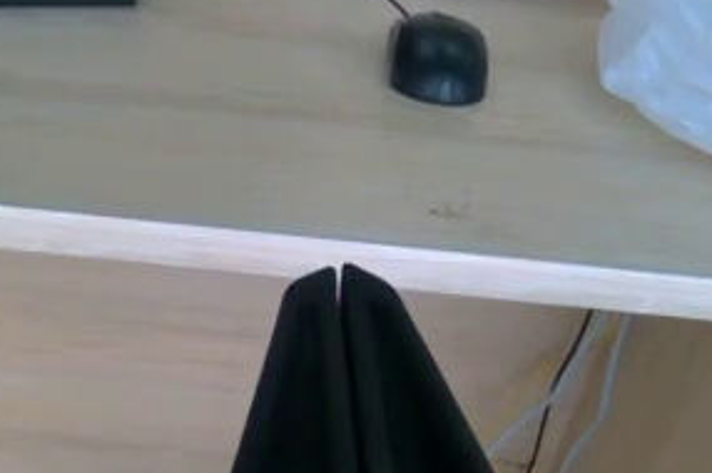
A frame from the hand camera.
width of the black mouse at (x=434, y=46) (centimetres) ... 5
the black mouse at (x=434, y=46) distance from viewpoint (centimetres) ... 42
